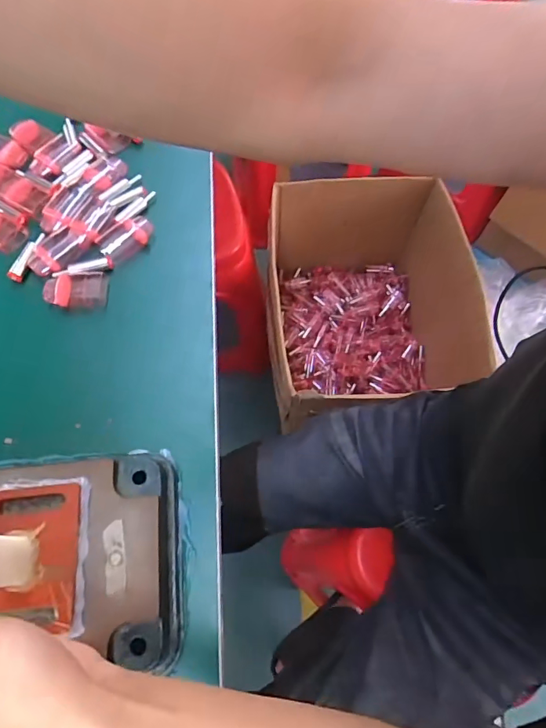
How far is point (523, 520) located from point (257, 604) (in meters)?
0.76

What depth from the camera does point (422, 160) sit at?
0.619 feet

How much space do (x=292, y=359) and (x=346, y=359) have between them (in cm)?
13.7

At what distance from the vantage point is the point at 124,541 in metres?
0.33

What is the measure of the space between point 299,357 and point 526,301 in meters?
0.60

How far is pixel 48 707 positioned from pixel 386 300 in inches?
41.64

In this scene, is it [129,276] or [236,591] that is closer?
[129,276]

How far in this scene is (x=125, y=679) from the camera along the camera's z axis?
237 mm

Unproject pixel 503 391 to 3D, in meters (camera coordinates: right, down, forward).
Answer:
(0.217, 0.026, 0.413)

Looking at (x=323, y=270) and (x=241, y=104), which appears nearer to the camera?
(x=241, y=104)

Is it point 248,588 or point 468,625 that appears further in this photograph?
point 248,588

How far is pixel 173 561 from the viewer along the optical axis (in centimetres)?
34.6

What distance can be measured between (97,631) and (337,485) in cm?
32.2

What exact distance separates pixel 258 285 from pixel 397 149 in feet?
2.45

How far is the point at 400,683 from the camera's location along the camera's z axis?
43.2cm

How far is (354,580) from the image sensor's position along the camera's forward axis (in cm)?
62.3

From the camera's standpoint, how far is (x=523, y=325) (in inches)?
44.85

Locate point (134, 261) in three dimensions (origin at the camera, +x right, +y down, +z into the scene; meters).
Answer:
(-0.156, -0.116, 0.493)

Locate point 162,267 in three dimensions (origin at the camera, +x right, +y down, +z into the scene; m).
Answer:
(-0.129, -0.113, 0.514)

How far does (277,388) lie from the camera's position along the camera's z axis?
829 mm

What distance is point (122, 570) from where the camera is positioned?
319 mm

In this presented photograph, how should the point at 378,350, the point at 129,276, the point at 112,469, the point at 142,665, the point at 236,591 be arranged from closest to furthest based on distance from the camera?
the point at 142,665 → the point at 112,469 → the point at 129,276 → the point at 236,591 → the point at 378,350

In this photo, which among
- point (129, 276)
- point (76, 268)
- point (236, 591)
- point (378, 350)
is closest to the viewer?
point (76, 268)
